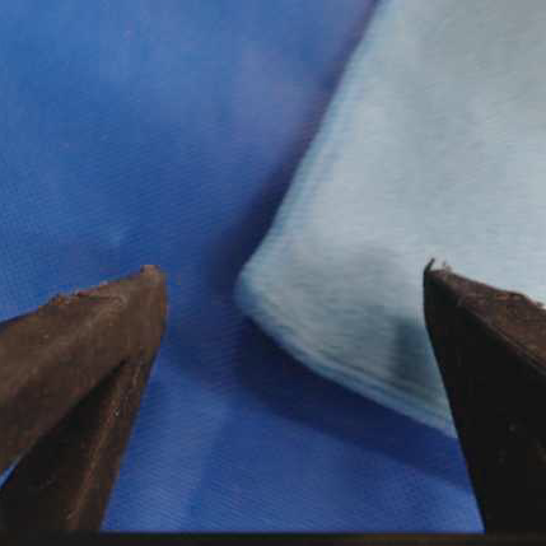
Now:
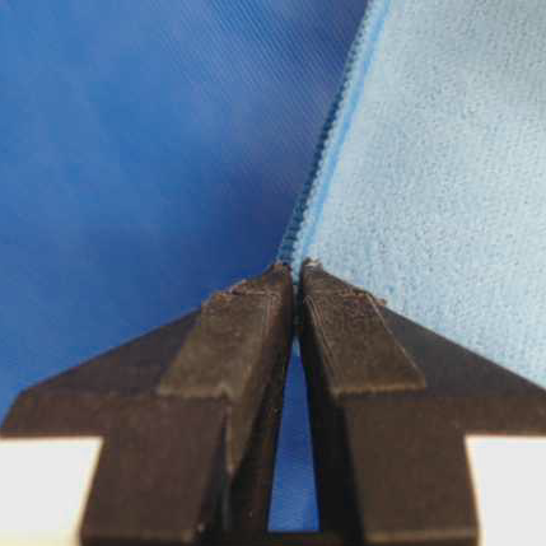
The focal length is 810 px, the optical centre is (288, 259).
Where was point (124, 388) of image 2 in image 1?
on the gripper
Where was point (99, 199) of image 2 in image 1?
out of view
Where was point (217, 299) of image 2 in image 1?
on the gripper
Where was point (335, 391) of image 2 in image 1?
on the gripper
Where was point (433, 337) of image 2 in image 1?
on the gripper
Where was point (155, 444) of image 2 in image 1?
on the gripper
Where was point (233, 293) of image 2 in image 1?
on the gripper
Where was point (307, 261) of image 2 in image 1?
moved
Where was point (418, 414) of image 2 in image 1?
on the gripper
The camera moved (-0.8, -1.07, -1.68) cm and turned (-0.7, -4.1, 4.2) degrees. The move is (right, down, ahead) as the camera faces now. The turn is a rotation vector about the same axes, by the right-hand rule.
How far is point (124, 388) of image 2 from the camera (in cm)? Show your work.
Same point in image 1: it moves with the camera, so can't triangulate
Estimated depth ≈ 9.3 cm
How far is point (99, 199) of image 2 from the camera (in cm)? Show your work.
Same point in image 1: out of view, so can't triangulate
Estimated depth ≈ 20.1 cm
